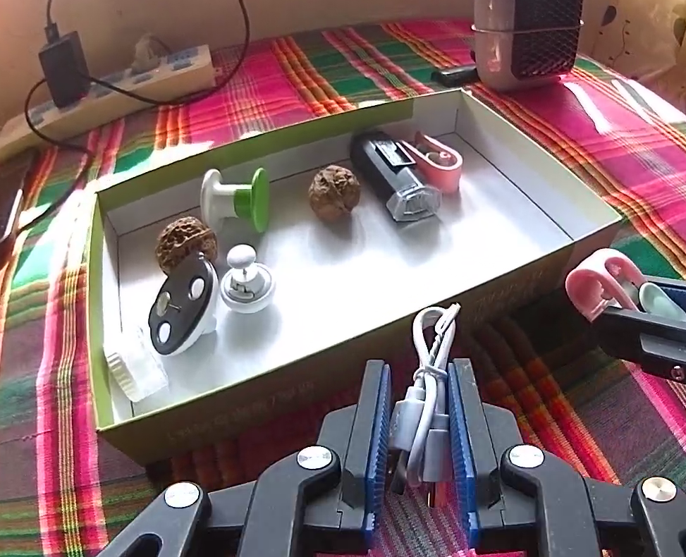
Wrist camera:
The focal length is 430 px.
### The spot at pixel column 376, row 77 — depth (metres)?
approx. 0.368 metres

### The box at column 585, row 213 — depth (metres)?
approx. 0.197 metres

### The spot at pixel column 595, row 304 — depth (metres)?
approx. 0.135 metres

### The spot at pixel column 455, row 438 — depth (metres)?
approx. 0.091 metres

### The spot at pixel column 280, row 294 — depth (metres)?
approx. 0.204 metres

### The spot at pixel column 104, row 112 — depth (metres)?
approx. 0.350 metres

